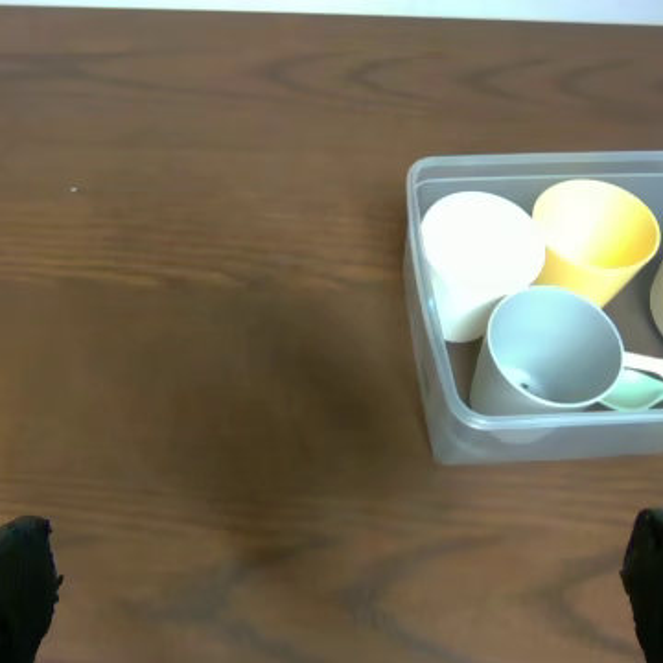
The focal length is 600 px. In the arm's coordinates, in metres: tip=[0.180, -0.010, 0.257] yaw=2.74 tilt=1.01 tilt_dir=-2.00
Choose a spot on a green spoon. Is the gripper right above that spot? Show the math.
Green spoon: at (641, 393)
Spot straight below the gripper: (297, 652)
Gap right in the image ≈ 0.228 m
Gap up in the image ≈ 0.157 m
Image right, in the arm's axes = (cos(yaw), sin(yaw)) = (cos(2.74), sin(2.74)) = (-0.920, 0.391)
Image up, in the arm's axes = (-sin(yaw), cos(yaw)) = (-0.391, -0.920)
Move = gap right * image right + gap up * image up = 0.228 * (-0.920, 0.391) + 0.157 * (-0.391, -0.920) = (-0.271, -0.055) m
Target = tip + move = (0.180, -0.010) + (-0.271, -0.055) = (-0.091, -0.065) m
Distance to move = sqrt((-0.271)^2 + (-0.055)^2) = 0.277 m
Lined up (within 0.02 m)? 0.277 >= 0.02, so no
